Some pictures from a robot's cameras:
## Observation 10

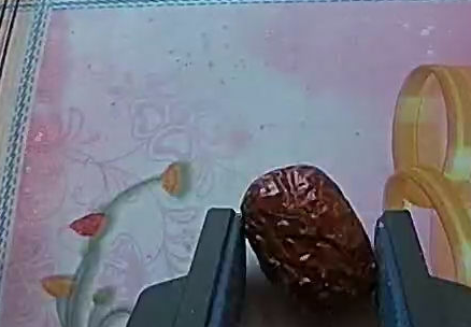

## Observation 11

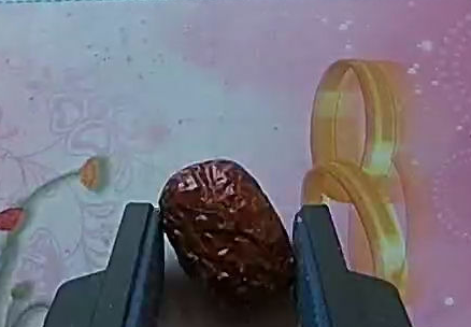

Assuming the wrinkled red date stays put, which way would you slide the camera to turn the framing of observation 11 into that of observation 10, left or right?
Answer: Left
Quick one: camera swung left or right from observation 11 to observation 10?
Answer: Left
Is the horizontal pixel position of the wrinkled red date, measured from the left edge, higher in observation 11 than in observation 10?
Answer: No
